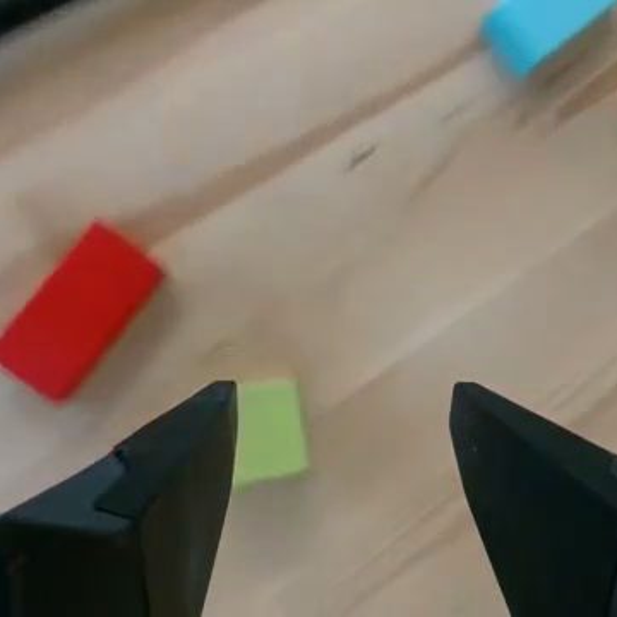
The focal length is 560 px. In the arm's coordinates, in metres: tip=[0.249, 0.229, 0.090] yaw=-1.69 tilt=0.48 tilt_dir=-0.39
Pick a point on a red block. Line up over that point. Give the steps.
Red block: at (91, 293)
Where the gripper would land: (300, 396)
Offset right in the image ≈ -0.071 m
Offset up in the image ≈ 0.034 m
Image right, in the arm's axes = (cos(yaw), sin(yaw)) = (cos(-1.69), sin(-1.69)) = (-0.119, -0.993)
Image up, in the arm's axes = (-sin(yaw), cos(yaw)) = (0.993, -0.119)
Move = offset right × image right + offset up × image up = -0.071 × (-0.119, -0.993) + 0.034 × (0.993, -0.119) = (0.042, 0.066) m
Goal = tip + move = (0.249, 0.229) + (0.042, 0.066) = (0.291, 0.295) m
Distance to move = √(0.042² + 0.066²) = 0.078 m
Already lined up (within 0.02 m)? 0.078 ≥ 0.02, so no
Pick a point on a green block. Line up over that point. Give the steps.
Green block: at (271, 448)
Where the gripper would land: (300, 396)
Offset right in the image ≈ -0.010 m
Offset up in the image ≈ -0.017 m
Image right, in the arm's axes = (cos(yaw), sin(yaw)) = (cos(-1.69), sin(-1.69)) = (-0.119, -0.993)
Image up, in the arm's axes = (-sin(yaw), cos(yaw)) = (0.993, -0.119)
Move = offset right × image right + offset up × image up = -0.010 × (-0.119, -0.993) + (-0.017) × (0.993, -0.119) = (-0.016, 0.012) m
Goal = tip + move = (0.249, 0.229) + (-0.016, 0.012) = (0.233, 0.241) m
Distance to move = √((-0.016)² + 0.012²) = 0.02000 m
Already lined up (within 0.02 m)? 0.02000 ≥ 0.02, so no
